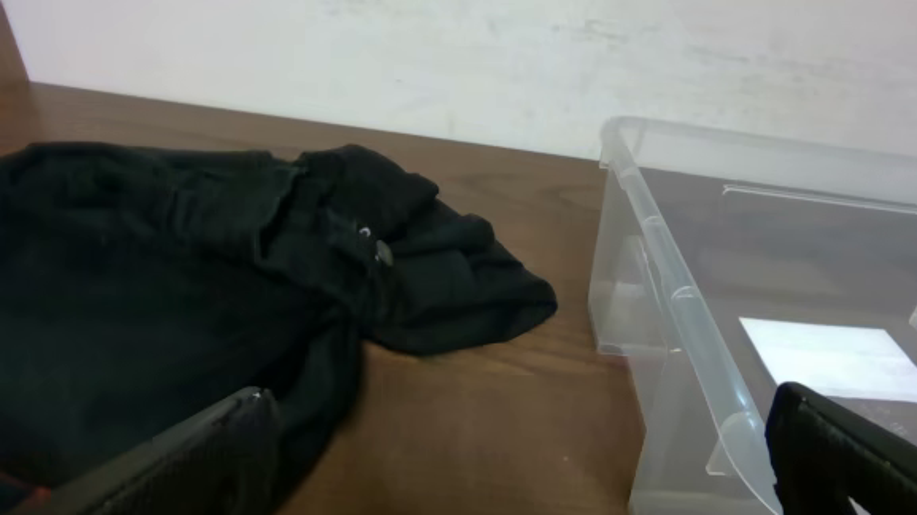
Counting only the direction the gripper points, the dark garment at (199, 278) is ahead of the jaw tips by 16.2 cm.
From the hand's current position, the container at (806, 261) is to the right.
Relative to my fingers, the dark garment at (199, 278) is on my left.
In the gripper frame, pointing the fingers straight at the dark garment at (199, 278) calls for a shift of 16.6 cm left and 7.1 cm down.
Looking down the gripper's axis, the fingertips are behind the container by 27.9 cm.
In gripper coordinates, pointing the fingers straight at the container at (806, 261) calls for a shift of 23.1 cm right and 12.6 cm down.
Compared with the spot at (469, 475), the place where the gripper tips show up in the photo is higher.
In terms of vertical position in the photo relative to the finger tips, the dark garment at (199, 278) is further up.
